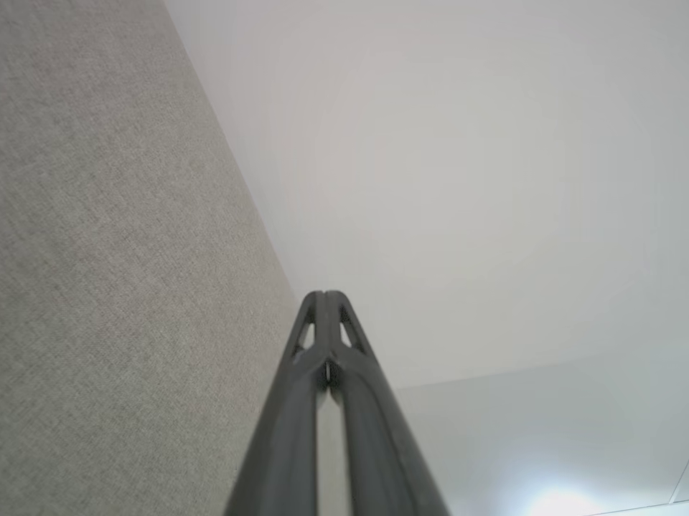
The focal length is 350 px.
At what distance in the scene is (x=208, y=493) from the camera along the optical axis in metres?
0.227

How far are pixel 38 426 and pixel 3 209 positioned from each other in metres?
0.093

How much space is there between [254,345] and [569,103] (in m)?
0.493

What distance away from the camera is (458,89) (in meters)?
0.476

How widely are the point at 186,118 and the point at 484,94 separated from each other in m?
0.377

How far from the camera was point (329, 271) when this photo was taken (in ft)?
2.198

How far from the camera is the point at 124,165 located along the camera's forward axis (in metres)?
0.216

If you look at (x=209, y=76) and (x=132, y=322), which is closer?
(x=132, y=322)

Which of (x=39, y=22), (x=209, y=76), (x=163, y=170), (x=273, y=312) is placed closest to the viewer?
(x=39, y=22)

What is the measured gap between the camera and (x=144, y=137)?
24.2 cm

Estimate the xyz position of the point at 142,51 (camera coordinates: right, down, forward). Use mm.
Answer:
(-159, -164, 265)

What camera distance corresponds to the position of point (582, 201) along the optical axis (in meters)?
0.538

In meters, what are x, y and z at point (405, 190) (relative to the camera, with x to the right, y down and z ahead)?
(0.095, -0.106, 0.561)

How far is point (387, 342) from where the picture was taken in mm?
744

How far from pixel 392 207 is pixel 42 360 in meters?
0.495

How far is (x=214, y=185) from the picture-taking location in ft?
1.076

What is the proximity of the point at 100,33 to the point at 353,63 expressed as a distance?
327 millimetres

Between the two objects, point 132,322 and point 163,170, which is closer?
point 132,322

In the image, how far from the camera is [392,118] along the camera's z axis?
50.6 cm

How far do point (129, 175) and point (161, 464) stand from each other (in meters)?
0.174

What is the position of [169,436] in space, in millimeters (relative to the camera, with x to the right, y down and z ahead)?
(-102, 104, 204)

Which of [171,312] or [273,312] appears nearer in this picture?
[171,312]

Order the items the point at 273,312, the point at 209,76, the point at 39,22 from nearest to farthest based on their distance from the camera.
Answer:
the point at 39,22
the point at 273,312
the point at 209,76
